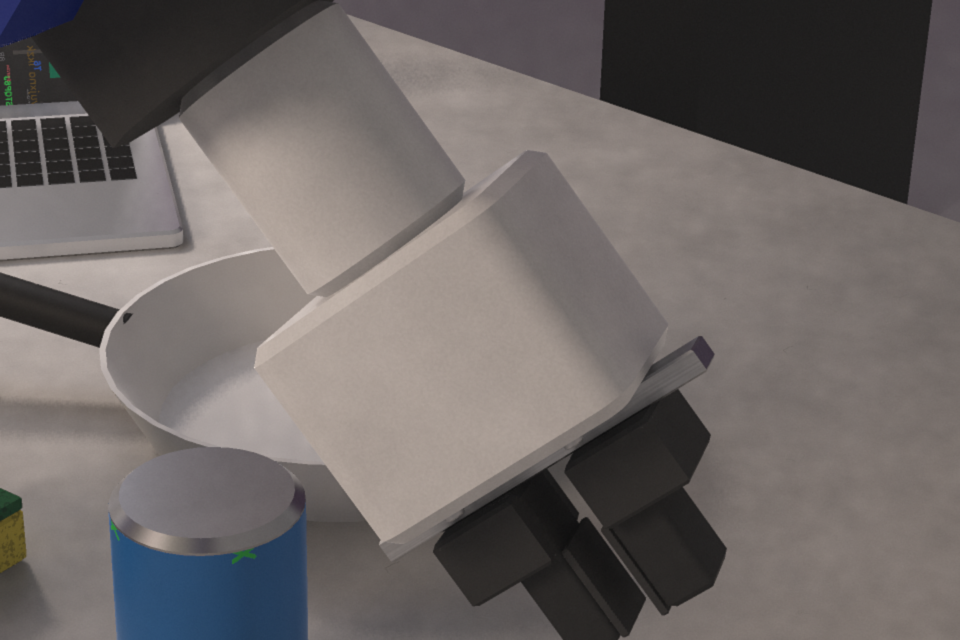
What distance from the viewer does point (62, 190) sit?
129.3 centimetres

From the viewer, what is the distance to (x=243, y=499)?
0.792 m

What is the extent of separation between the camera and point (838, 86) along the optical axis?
8.413 feet

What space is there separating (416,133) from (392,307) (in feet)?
0.134

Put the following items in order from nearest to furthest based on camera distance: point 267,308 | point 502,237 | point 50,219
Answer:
point 502,237 → point 267,308 → point 50,219

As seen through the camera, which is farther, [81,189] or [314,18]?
[81,189]

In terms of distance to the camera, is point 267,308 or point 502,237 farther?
point 267,308

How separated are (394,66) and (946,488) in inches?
25.52

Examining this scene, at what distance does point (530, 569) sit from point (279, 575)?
0.320m

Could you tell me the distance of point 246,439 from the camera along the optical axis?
1.043 metres

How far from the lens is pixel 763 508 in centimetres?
100.4

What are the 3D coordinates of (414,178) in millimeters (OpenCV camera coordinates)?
(-14, -31, 461)

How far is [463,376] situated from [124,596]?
0.372 metres

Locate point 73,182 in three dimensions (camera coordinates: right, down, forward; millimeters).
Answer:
(-251, -85, 1304)

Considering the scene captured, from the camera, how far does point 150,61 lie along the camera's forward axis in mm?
441

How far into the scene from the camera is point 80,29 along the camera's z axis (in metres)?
0.446

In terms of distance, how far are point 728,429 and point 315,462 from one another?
0.237 metres

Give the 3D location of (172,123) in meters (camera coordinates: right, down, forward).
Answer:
(-0.208, -0.133, 1.429)

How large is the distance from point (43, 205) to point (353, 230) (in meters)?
0.850

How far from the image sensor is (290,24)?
1.499 feet

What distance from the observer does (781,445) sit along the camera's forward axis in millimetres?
1058

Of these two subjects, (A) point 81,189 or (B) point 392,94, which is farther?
(A) point 81,189

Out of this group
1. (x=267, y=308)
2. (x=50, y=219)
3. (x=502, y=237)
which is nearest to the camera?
(x=502, y=237)
